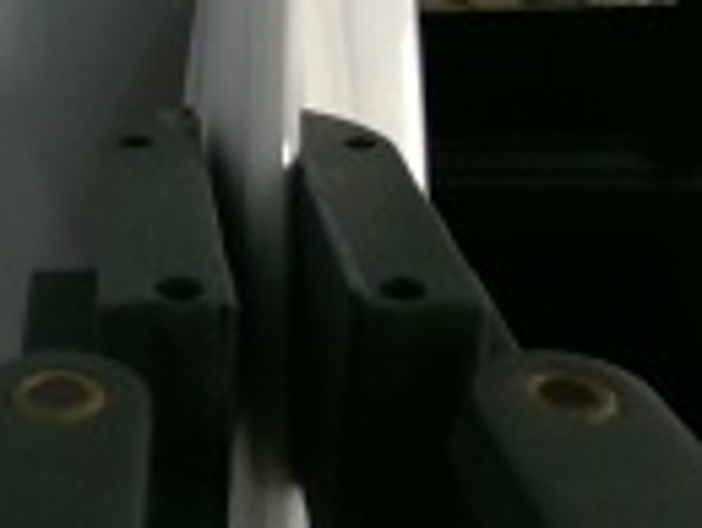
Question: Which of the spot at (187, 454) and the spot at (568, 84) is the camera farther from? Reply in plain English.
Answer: Comparing the spot at (568, 84) and the spot at (187, 454), the more distant object is the spot at (568, 84).

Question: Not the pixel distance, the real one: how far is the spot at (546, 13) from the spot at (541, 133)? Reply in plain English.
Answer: The spot at (541, 133) lies at a distance from the spot at (546, 13) of about 0.15m.

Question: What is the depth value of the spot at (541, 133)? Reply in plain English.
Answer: From where the picture was taken, the spot at (541, 133) is about 1.43m away.

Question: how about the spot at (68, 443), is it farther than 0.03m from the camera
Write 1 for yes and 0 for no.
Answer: 1

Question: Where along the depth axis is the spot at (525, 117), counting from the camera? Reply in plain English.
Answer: The z-distance from the camera to the spot at (525, 117) is 1.43m.

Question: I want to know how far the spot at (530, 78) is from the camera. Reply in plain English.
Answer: The z-distance from the camera to the spot at (530, 78) is 1.40m.

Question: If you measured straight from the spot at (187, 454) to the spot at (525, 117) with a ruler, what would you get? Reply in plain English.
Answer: The 3D distance between the spot at (187, 454) and the spot at (525, 117) comes to 1.38m.

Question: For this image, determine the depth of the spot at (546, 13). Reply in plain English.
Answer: The spot at (546, 13) appears at a camera distance of 1.35m.

